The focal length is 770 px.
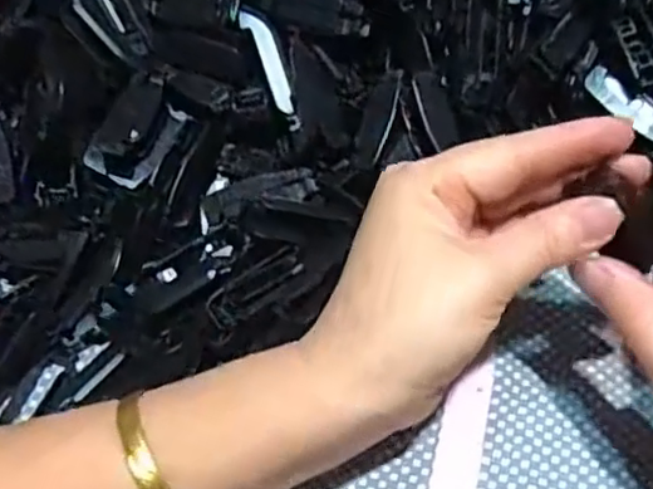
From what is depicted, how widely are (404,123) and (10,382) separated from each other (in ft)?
0.680

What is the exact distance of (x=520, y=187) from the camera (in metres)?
0.248

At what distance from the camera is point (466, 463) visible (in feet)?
1.001

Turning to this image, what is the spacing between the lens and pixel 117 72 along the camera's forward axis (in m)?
0.367

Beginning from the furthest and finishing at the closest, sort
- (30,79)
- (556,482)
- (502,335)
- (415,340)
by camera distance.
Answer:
(30,79) > (502,335) > (556,482) > (415,340)

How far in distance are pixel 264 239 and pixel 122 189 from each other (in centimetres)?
7.0

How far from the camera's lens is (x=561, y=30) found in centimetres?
34.2

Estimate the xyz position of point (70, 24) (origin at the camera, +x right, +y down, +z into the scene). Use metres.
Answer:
(-0.114, -0.098, 0.368)

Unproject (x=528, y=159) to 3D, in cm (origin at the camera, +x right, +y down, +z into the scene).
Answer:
(6.5, -2.7, 24.6)

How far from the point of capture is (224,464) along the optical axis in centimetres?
24.0

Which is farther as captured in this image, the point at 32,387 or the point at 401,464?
the point at 32,387

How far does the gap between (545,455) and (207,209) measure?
0.587 ft

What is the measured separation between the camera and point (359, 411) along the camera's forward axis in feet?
0.758

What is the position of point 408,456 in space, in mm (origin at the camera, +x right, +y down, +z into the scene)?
(34, 88, 310)

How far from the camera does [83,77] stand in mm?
368

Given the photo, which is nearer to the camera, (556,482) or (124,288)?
(556,482)

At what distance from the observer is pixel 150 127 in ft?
1.177

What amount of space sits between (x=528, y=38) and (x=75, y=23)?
0.204 meters

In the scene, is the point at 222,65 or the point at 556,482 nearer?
the point at 556,482

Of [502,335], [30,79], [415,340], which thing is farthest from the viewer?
[30,79]

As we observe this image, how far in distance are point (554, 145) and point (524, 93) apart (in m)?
0.109

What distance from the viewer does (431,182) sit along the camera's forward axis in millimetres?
244

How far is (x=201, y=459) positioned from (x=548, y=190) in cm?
14.4
